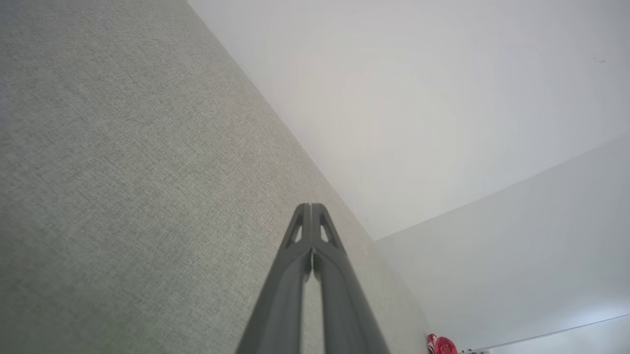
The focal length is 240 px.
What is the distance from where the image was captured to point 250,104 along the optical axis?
390 millimetres

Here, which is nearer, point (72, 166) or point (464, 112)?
point (72, 166)

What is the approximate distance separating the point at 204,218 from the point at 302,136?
510mm

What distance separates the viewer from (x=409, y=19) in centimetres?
51.6

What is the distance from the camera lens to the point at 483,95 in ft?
1.849

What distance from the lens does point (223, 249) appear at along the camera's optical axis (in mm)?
206

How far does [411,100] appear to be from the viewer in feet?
1.974

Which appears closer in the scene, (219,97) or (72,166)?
(72,166)

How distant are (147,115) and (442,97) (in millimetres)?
607

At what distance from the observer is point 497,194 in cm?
68.3

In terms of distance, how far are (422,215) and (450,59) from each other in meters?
0.457

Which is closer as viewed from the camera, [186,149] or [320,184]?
[186,149]

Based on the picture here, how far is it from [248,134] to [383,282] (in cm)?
36.7

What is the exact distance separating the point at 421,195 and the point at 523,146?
0.930ft

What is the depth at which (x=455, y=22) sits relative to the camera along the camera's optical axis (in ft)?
1.649

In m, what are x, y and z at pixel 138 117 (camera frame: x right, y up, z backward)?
(-0.150, 0.045, -0.203)

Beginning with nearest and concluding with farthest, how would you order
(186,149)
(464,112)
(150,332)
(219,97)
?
1. (150,332)
2. (186,149)
3. (219,97)
4. (464,112)

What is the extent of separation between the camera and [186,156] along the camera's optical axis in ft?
0.732

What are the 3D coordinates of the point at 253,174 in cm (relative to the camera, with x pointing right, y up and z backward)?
(-7.2, -0.5, -28.9)

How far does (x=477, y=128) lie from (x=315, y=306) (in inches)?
23.51

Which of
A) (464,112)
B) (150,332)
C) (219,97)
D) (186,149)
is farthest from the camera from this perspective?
(464,112)

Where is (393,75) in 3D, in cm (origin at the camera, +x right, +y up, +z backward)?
(19.1, 22.7, -57.6)

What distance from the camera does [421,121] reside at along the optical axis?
622mm
